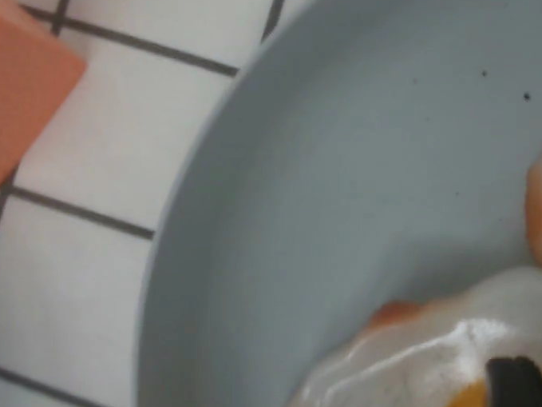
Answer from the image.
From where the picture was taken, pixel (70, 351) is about 0.176m away.
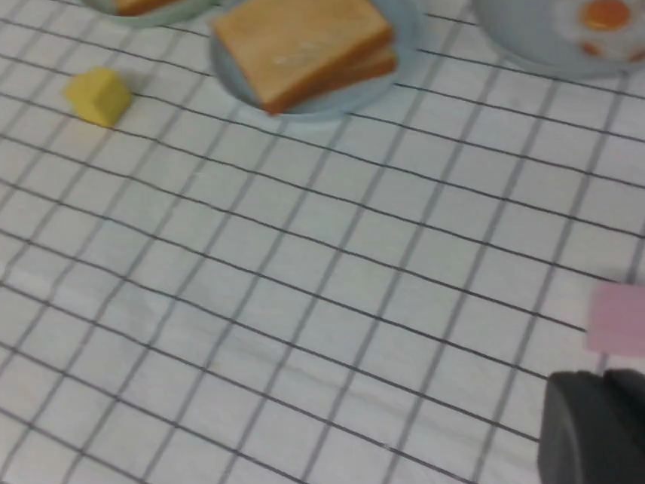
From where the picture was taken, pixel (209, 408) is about 0.459m away.
